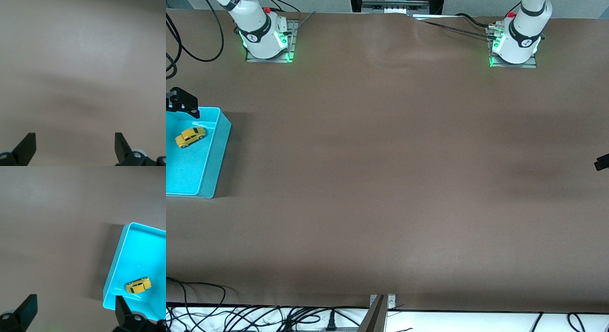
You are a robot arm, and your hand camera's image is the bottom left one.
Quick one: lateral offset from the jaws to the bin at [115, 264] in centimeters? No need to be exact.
Right by 11 cm

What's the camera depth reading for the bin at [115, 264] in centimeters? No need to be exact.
About 46 cm

